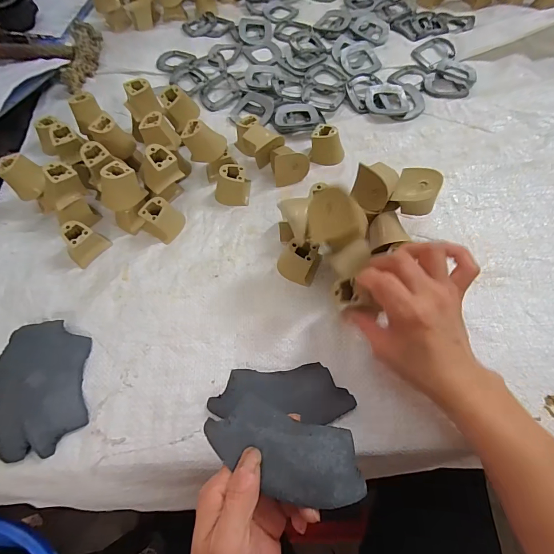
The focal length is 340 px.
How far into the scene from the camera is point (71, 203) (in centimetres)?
40.5

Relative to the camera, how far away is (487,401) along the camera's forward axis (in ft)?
0.810

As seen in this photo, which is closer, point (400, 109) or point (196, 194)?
point (196, 194)

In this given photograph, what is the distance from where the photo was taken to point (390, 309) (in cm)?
25.7

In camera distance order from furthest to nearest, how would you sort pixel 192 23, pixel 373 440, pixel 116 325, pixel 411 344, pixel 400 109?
pixel 192 23
pixel 400 109
pixel 116 325
pixel 373 440
pixel 411 344

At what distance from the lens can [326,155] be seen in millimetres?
460

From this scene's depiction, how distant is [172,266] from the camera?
39.7cm

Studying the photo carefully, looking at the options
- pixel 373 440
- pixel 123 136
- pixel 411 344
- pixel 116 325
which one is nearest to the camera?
pixel 411 344

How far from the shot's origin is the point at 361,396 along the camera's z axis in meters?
0.316

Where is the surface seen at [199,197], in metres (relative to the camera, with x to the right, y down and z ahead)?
(-0.101, -0.104, 0.449)

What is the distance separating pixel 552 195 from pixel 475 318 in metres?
0.205

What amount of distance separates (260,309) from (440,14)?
0.639m

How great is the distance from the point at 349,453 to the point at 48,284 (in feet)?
1.205

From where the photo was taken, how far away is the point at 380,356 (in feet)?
0.934

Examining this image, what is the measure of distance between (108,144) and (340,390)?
400mm

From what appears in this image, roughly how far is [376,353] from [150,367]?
0.216 metres

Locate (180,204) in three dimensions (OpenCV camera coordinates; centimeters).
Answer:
(-12.3, -9.3, 44.2)

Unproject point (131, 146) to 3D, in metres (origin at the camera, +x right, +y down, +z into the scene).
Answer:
(-0.190, -0.170, 0.449)

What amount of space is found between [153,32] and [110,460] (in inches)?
28.12

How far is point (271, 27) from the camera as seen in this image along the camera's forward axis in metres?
0.623

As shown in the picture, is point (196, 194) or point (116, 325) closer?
point (116, 325)

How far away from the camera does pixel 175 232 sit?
42.2 centimetres

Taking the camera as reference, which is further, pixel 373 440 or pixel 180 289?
pixel 180 289
